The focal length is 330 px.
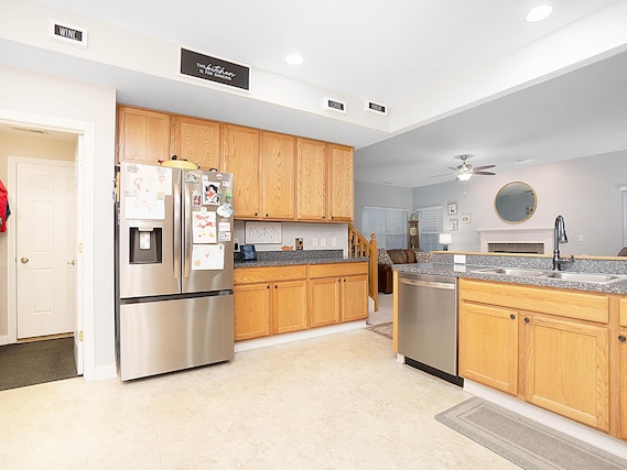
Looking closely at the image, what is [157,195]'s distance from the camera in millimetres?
2801

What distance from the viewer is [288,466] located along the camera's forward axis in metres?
1.71

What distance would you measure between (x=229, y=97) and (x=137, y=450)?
2.74 m

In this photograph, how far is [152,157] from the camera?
3249 millimetres

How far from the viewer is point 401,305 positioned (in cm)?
297

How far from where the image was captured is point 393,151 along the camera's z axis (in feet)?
18.5

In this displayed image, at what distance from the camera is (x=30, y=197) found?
12.8 feet

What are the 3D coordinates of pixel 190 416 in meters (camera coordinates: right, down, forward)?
(-0.82, 1.22, 2.22)

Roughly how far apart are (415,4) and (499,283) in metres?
1.99

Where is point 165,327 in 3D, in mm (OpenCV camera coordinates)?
(-1261, 794, 2860)

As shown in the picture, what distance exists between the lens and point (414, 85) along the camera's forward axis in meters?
3.35

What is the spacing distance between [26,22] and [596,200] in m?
8.06

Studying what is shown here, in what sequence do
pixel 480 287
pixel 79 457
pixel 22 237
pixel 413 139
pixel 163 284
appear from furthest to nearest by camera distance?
pixel 413 139, pixel 22 237, pixel 163 284, pixel 480 287, pixel 79 457

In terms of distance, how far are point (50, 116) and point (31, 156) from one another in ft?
5.52

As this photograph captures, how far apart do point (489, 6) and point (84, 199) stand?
134 inches

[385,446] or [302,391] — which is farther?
[302,391]

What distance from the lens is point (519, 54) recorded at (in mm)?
2649

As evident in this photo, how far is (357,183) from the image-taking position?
8384 mm

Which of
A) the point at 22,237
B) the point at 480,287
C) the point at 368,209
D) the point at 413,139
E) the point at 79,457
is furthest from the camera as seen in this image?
the point at 368,209

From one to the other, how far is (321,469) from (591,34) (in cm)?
331

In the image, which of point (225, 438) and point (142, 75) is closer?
point (225, 438)

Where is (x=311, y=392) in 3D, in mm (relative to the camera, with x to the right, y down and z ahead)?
(-12, 1220, 2527)
